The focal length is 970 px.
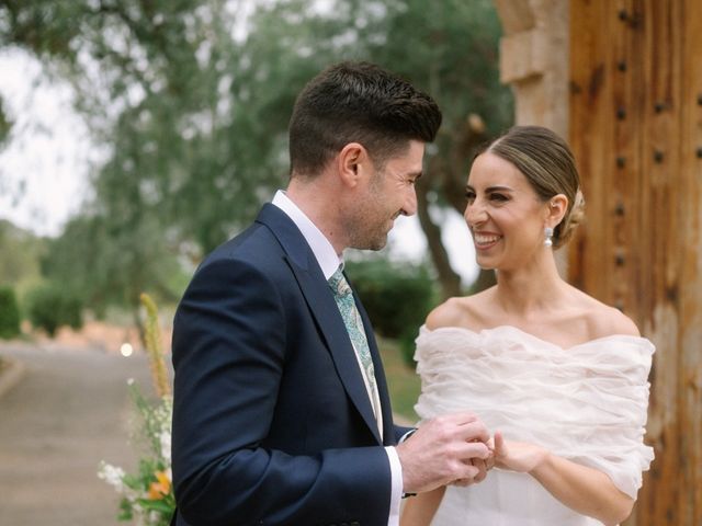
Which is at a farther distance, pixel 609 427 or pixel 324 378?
pixel 609 427

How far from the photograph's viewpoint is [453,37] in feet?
43.5

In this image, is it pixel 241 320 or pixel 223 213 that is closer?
pixel 241 320

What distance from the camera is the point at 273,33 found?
1410cm

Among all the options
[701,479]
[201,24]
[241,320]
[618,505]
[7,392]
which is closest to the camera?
[241,320]

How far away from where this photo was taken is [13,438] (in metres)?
9.78

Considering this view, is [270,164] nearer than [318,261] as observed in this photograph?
No

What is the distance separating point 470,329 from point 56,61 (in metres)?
9.54

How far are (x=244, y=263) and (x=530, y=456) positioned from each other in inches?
37.6

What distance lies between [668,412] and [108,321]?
28.9 m

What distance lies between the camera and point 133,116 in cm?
1216

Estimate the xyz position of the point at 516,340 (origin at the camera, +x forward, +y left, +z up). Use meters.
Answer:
(2.65, -0.45, -0.21)

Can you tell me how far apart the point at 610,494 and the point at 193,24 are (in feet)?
30.1

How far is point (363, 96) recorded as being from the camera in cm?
190

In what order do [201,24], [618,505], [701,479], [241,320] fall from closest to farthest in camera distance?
[241,320], [618,505], [701,479], [201,24]

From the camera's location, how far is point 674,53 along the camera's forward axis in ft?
12.3

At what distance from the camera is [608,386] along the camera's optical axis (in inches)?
98.5

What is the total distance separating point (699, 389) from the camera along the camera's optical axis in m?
3.67

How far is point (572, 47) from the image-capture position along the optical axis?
4.22 m

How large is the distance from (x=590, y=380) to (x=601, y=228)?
168 centimetres

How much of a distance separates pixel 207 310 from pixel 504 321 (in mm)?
1269

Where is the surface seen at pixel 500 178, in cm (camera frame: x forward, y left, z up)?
(262, -40, 23)

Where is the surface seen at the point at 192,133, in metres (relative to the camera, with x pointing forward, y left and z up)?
(13.89, 2.27, 1.86)
